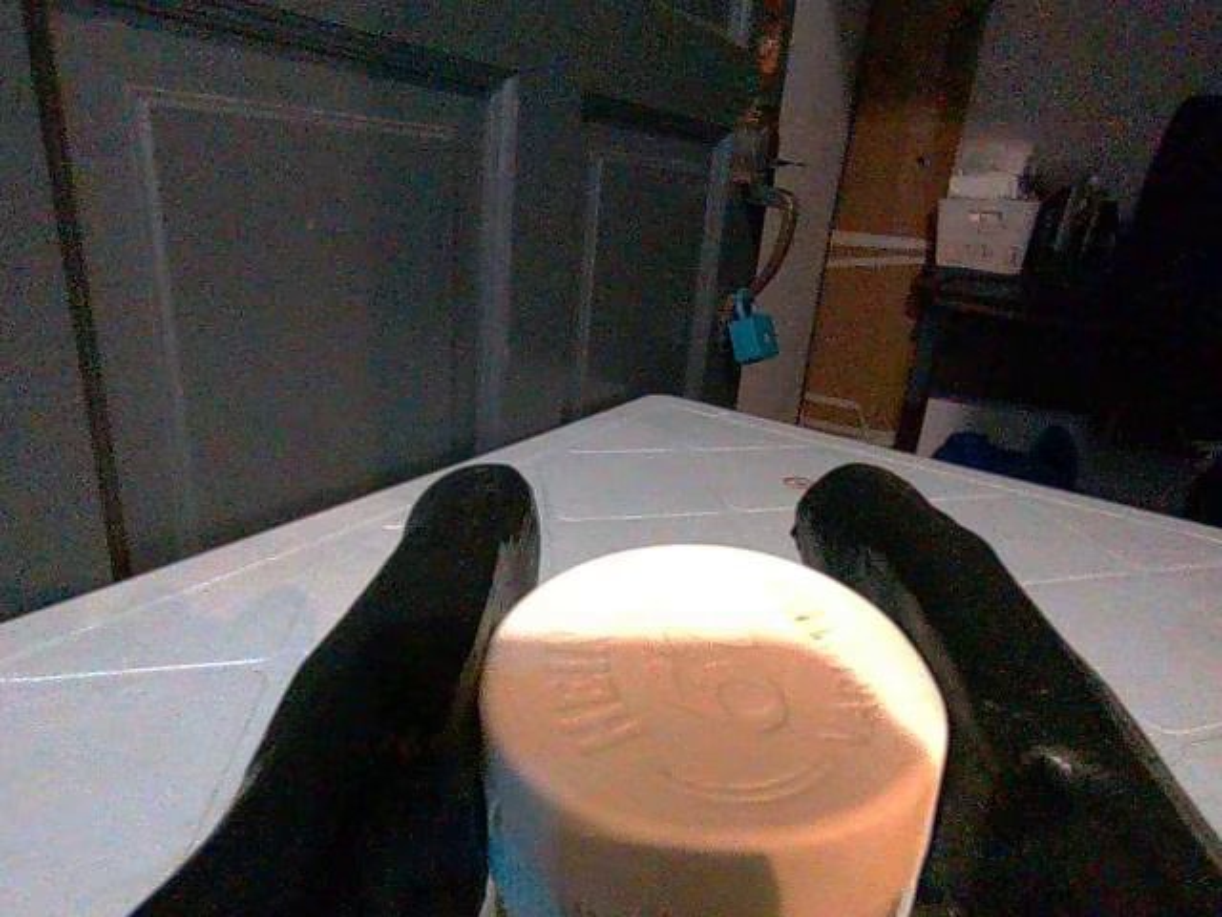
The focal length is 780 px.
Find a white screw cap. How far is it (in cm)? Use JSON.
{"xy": [711, 713], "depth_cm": 6.2}
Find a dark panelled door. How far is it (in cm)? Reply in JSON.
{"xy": [289, 287], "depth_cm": 37.2}
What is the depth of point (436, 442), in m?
0.488
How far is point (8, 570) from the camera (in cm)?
29.4
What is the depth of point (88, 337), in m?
0.299
